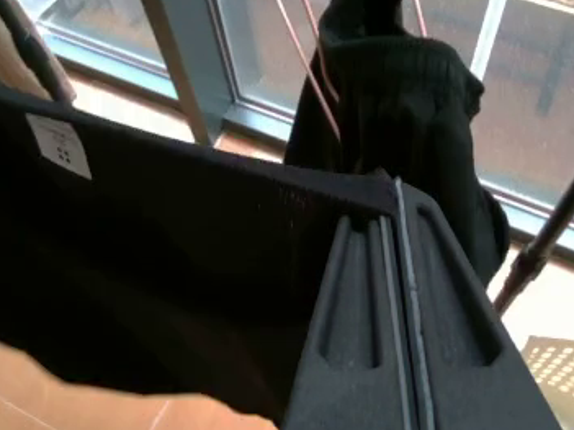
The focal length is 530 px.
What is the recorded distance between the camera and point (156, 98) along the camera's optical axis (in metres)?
1.681

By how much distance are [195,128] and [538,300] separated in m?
1.092

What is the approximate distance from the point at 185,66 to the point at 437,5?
0.604 m

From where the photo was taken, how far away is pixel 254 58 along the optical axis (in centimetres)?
144.0

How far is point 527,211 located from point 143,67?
4.019ft

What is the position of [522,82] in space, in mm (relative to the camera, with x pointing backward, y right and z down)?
(-1102, 514, -291)

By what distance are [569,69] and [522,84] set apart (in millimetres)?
112

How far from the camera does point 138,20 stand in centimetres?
153.7

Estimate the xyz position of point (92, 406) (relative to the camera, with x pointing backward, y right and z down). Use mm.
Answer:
(-1320, -464, 461)

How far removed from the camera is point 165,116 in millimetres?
1687

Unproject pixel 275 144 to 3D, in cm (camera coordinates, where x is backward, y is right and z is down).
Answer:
(-158.0, -2.9, -20.9)

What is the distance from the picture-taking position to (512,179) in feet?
4.567

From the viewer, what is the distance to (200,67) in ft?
4.404

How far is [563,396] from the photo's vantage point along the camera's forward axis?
1.213 metres

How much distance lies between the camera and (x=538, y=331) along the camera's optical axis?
138.2 centimetres

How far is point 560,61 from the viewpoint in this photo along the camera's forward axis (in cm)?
101.0
